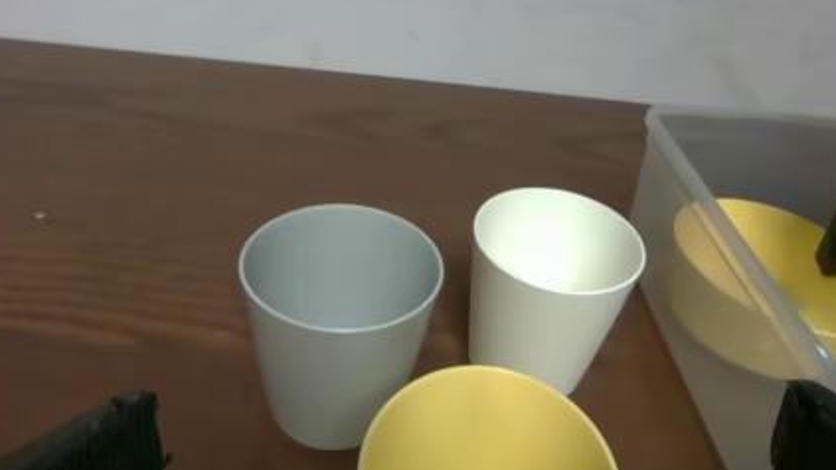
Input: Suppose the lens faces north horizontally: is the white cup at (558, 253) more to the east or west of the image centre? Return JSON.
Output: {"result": "east"}
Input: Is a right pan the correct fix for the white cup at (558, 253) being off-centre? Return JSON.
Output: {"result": "yes"}
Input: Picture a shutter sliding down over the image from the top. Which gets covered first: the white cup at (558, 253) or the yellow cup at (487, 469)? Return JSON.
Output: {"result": "the white cup"}
